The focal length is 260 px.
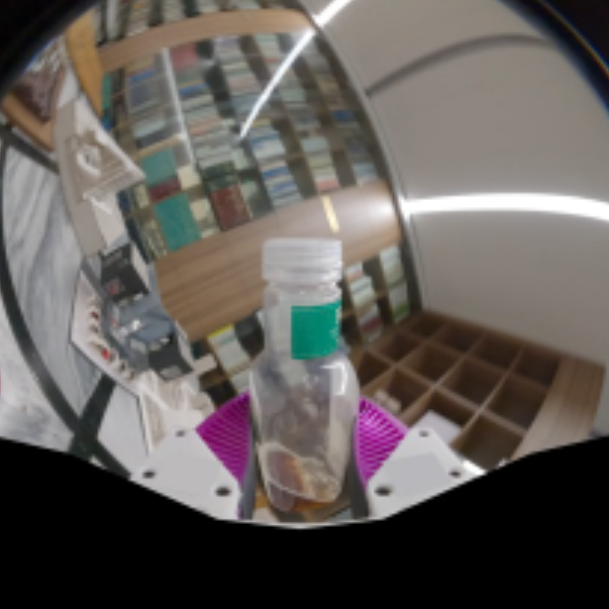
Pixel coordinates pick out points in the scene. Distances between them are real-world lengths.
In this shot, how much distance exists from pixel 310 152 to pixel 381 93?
1.221m

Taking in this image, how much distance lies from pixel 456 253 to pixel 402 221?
74.6 cm

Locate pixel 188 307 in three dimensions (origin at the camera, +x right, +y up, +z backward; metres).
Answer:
(-0.961, -0.031, -2.013)

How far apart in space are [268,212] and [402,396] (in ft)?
7.490

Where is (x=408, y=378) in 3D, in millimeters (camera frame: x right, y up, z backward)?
(1001, -722, -2295)

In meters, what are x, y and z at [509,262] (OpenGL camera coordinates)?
(2.008, 0.378, -1.909)

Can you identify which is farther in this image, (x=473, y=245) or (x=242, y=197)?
(x=473, y=245)

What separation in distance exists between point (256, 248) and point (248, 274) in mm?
243

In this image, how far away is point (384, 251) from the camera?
2.793 m

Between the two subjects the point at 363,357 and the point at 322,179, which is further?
the point at 363,357

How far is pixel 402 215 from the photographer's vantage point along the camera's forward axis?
2767mm

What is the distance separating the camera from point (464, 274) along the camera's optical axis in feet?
8.166

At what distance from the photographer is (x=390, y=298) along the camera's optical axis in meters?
2.965

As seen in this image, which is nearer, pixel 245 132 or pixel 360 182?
pixel 245 132

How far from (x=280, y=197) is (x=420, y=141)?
5.306 ft

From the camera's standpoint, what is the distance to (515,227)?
1.698 metres

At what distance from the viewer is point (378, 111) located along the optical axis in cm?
227.6

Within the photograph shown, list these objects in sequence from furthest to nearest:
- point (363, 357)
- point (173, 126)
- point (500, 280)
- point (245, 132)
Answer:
point (363, 357), point (500, 280), point (245, 132), point (173, 126)

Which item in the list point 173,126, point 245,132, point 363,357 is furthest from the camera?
point 363,357

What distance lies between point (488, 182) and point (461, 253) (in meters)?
0.888

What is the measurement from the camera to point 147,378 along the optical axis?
26.56 inches

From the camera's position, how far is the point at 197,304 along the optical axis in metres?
2.041

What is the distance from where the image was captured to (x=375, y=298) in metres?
2.857
